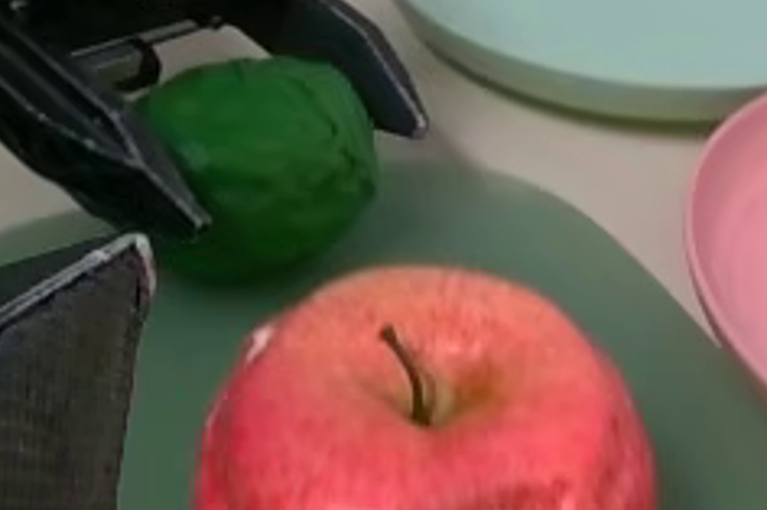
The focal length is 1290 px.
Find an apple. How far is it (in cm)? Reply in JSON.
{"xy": [427, 459], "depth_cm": 19.7}
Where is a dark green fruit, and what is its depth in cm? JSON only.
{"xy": [268, 134], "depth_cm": 29.4}
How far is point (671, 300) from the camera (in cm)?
33.1
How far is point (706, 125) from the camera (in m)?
0.41
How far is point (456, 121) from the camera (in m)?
0.40
